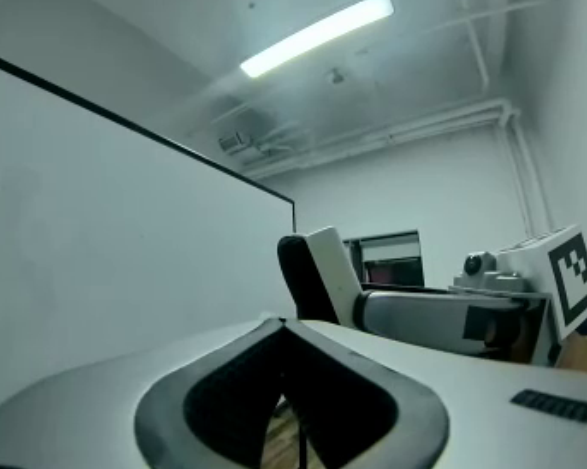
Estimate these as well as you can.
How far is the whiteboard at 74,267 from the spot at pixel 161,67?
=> 282.7 cm
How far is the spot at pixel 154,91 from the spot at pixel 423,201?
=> 320.9 cm
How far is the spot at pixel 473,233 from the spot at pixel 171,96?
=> 361.5 cm
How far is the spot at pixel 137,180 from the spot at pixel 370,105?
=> 293.4 cm
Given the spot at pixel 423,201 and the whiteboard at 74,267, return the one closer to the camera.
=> The whiteboard at 74,267
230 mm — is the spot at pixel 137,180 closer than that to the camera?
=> No
